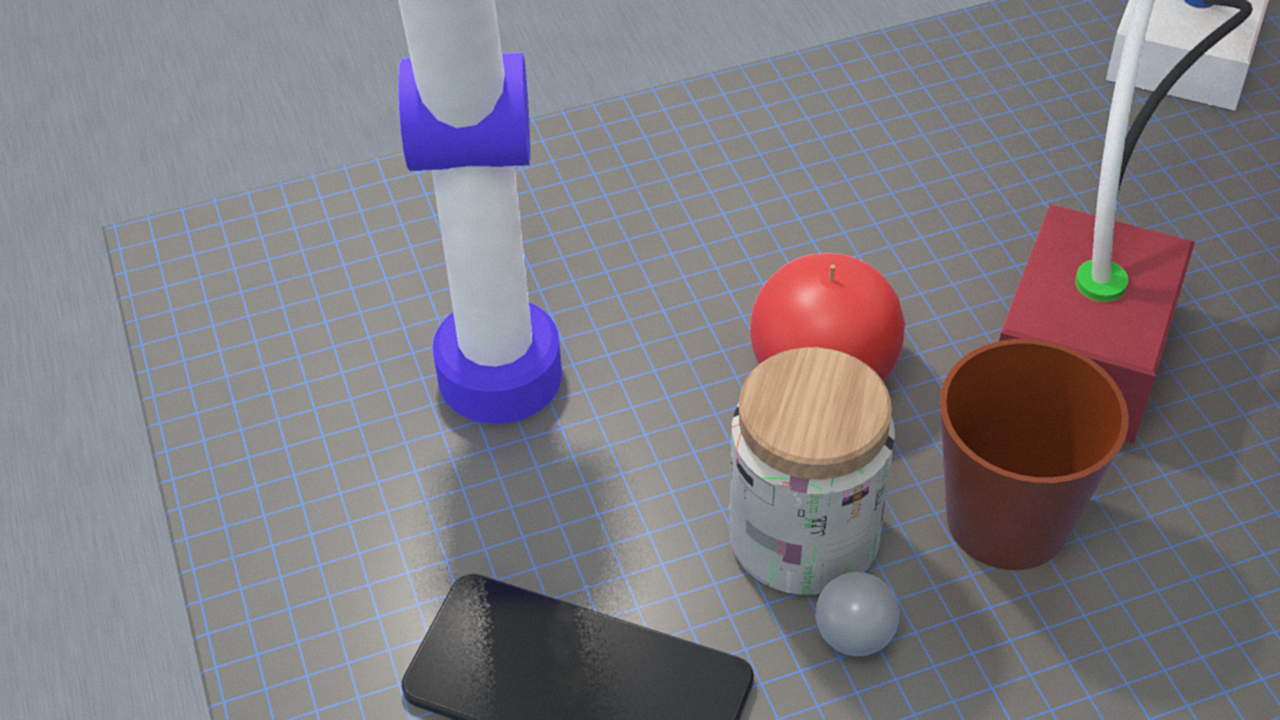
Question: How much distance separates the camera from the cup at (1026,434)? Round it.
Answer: About 88 cm.

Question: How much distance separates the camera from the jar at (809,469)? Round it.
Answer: About 78 cm.

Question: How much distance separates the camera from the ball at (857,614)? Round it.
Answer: About 81 cm.

